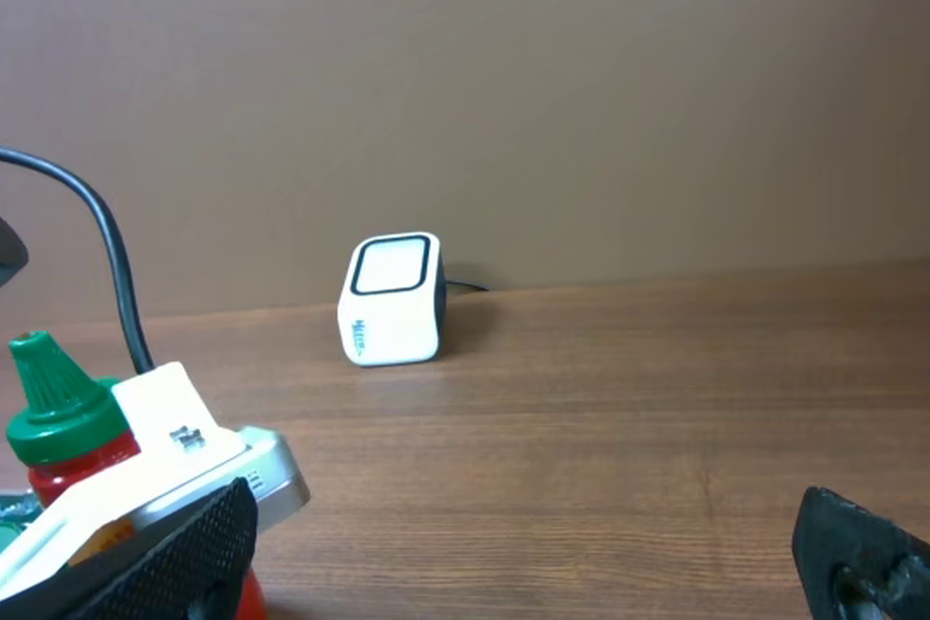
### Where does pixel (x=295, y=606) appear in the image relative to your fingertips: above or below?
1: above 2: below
2

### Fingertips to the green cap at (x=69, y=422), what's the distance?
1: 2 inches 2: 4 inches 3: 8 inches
3

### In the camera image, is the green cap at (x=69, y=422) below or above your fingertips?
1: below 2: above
2

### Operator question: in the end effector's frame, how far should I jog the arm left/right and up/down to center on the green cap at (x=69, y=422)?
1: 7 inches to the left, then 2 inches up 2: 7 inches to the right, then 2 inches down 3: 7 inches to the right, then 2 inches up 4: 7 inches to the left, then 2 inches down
4

